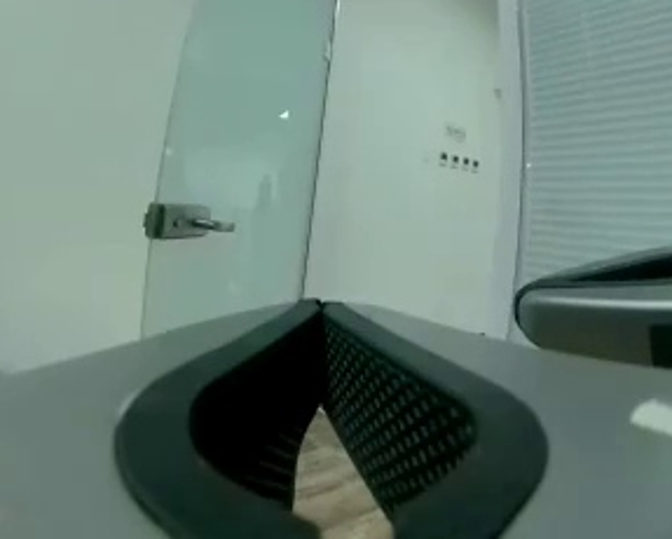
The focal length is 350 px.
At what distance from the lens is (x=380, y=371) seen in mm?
93

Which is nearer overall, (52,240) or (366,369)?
(366,369)

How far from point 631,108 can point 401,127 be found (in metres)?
1.52

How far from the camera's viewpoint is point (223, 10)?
0.61m

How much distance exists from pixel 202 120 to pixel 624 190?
839 mm

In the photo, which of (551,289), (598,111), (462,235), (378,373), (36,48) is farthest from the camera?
(462,235)

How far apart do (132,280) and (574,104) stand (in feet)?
4.92

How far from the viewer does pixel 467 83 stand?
2.20 meters

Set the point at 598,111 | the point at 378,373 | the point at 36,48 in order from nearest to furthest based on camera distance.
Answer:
the point at 378,373 → the point at 598,111 → the point at 36,48

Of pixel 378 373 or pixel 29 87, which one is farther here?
pixel 29 87

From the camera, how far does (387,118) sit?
1.82 meters

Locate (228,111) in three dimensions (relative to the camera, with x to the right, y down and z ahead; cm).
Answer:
(-25.5, -35.7, 74.0)

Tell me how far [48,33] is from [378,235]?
179.9 cm

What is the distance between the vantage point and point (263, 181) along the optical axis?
0.99 meters

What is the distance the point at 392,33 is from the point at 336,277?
1430 mm

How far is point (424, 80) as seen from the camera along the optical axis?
194.6 centimetres

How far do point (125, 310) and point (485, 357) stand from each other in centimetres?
149.8

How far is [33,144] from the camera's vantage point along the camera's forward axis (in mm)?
955

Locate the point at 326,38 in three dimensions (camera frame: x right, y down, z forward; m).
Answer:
(-0.033, -0.940, 1.241)

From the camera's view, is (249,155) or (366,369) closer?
(366,369)

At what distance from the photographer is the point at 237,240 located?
91.8 cm

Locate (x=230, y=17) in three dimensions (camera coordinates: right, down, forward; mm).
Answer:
(-246, -558, 640)

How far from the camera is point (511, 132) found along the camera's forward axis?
68.0 cm
